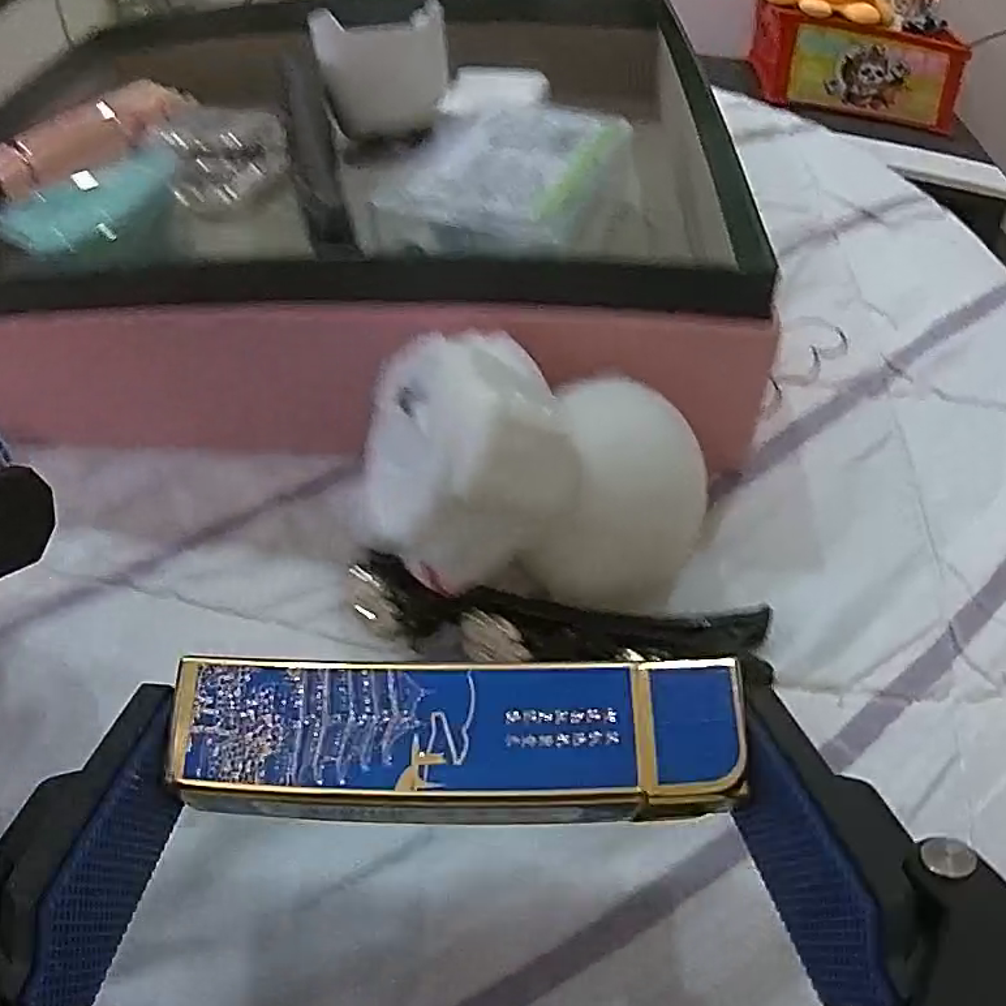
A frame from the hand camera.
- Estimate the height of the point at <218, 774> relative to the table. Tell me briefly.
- It's 5.0cm up.
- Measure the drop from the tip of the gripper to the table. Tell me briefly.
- I'd estimate 2.6cm.
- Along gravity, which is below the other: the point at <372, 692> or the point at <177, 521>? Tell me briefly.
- It's the point at <177, 521>.
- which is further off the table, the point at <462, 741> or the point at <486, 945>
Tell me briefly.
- It's the point at <462, 741>.
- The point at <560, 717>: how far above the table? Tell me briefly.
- It's 4.9cm up.
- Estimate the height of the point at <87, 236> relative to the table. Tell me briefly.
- Its height is 3.5cm.
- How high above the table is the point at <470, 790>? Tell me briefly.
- Its height is 4.8cm.
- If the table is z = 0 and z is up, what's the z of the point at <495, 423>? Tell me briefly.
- It's 4.9cm up.
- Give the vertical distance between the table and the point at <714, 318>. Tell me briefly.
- Its height is 4.5cm.
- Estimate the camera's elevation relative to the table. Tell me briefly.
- It's 14.7cm up.
